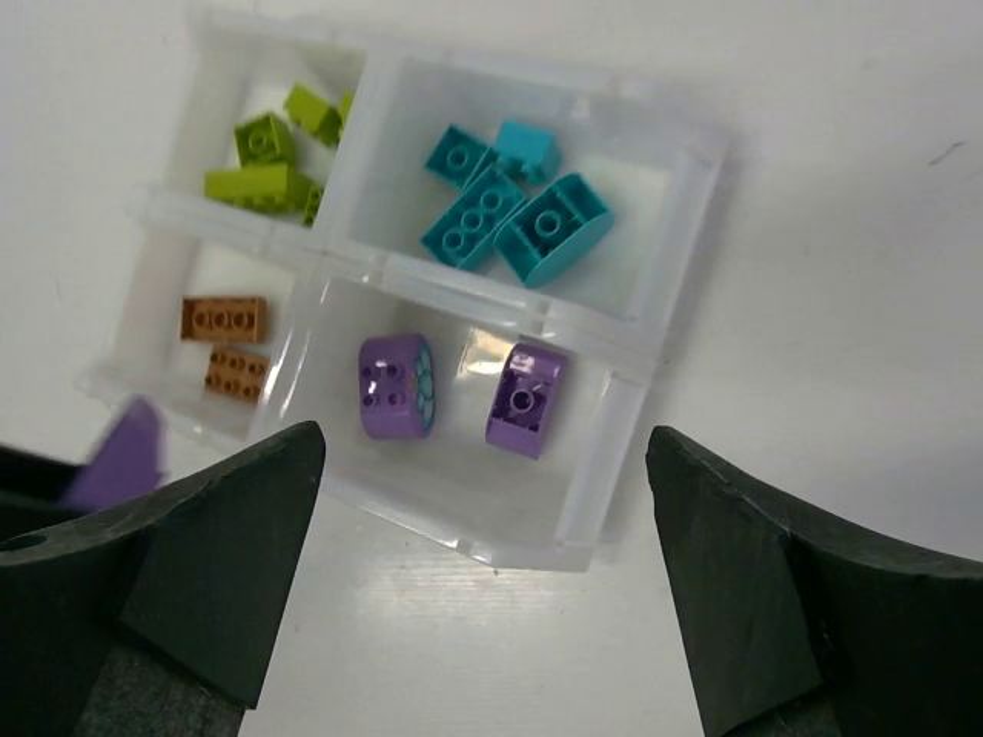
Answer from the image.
In terms of the image's left and right, which way does the small purple lego at (533, 369) go to reach the orange brick at (209, 318)?
=> left
Does the orange brick at (209, 318) stay within the width that fits between gripper fingers opened to 3 inches?
=> Yep
